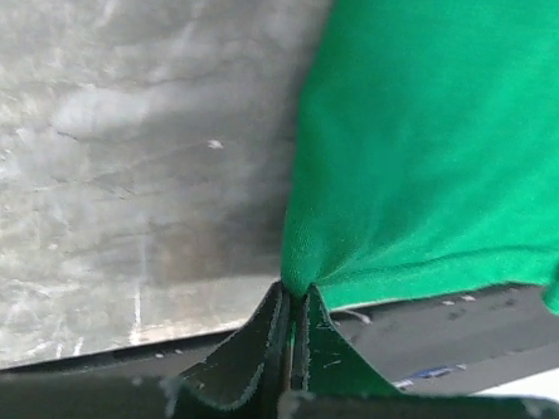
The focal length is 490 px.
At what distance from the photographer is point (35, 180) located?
0.11 metres

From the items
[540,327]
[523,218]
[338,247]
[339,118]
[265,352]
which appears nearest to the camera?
[265,352]

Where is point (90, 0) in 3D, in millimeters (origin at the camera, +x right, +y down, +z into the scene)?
(-32, -35, 87)

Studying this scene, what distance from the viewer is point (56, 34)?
0.292ft

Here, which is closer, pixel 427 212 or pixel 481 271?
pixel 427 212

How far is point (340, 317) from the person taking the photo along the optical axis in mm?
189

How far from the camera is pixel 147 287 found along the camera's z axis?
14.4cm

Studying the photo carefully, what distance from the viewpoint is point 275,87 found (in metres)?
0.11

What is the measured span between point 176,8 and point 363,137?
5.4 cm

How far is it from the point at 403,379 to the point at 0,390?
0.24 metres

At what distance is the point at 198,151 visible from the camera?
11.5 cm

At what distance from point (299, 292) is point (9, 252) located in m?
0.07

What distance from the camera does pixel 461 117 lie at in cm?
12.7

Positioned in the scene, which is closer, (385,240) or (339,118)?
(339,118)

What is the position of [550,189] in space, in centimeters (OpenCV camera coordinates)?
(9.0, -0.7, 15.7)

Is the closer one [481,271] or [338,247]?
[338,247]

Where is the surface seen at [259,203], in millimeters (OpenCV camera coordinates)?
(-5, -2, 133)

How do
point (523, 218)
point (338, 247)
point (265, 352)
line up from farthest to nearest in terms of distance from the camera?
point (523, 218), point (338, 247), point (265, 352)

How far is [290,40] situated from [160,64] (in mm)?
26

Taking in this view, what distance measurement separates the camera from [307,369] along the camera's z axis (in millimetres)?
82

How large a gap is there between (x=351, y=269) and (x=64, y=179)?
0.299 feet

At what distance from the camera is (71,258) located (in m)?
0.13

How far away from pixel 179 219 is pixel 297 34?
0.181ft
